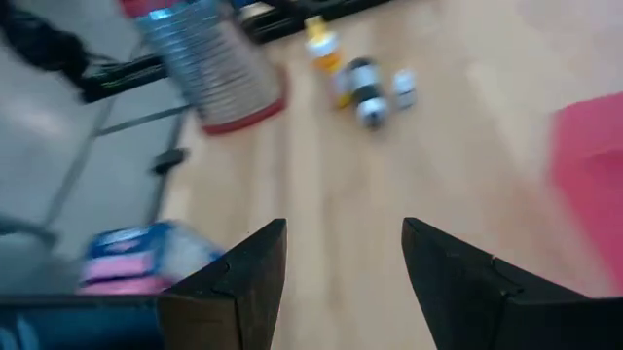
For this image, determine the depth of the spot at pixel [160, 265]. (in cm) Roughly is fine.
22 centimetres or so.

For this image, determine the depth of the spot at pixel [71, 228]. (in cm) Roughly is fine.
160 centimetres or so.

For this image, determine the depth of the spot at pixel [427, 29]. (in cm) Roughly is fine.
45 centimetres or so.

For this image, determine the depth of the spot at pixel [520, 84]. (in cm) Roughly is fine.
35 centimetres or so.

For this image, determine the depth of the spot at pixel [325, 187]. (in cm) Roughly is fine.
36 centimetres or so.

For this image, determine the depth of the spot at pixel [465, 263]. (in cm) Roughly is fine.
7 centimetres or so.

